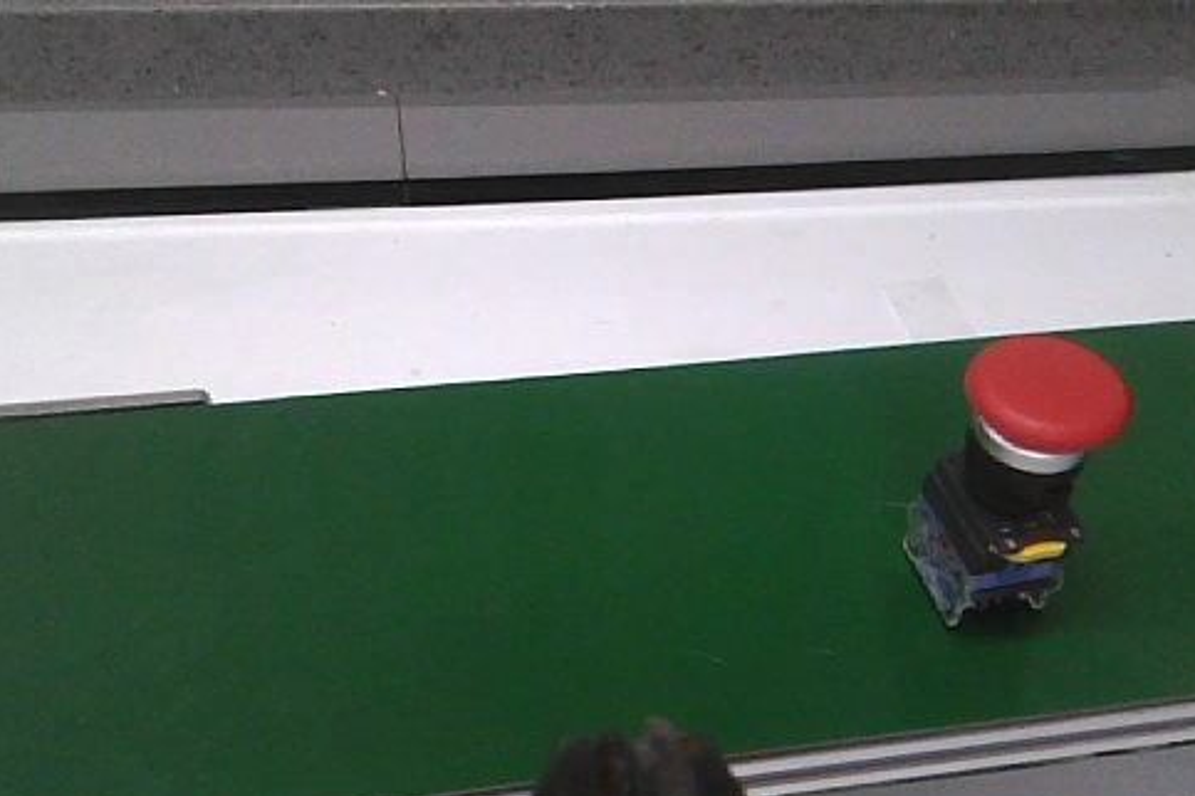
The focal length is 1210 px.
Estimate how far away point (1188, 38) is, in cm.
55.8
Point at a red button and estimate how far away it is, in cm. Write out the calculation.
Location: (1050, 394)
Edge pixels: (968, 394), (1129, 394)
Size in the image = 1129 - 968 = 161 px
Actual size ≈ 3.6 cm
Distance = focal length · actual size / size in the image = 1210 · 3.6 / 161 = 27.1 cm
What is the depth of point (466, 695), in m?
0.312
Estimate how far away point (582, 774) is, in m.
0.103
